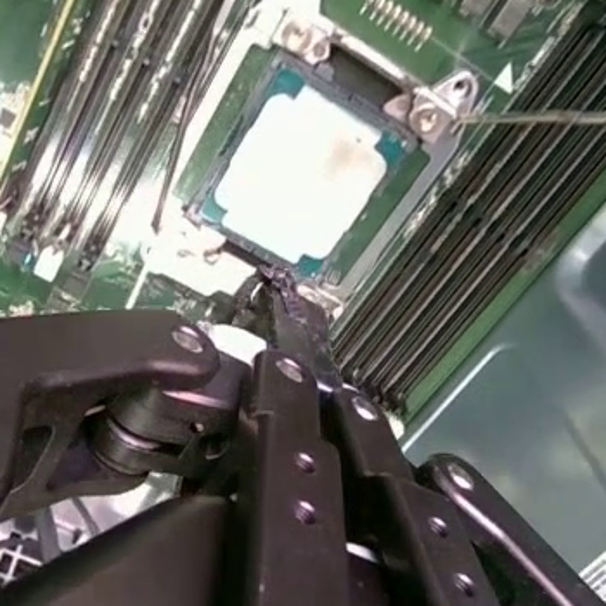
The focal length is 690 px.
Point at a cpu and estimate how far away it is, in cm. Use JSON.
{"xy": [312, 172], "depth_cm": 21.4}
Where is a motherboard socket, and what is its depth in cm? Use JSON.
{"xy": [199, 222], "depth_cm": 22.7}
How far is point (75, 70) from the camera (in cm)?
20.3
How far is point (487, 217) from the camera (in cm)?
22.6
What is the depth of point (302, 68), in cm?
20.2
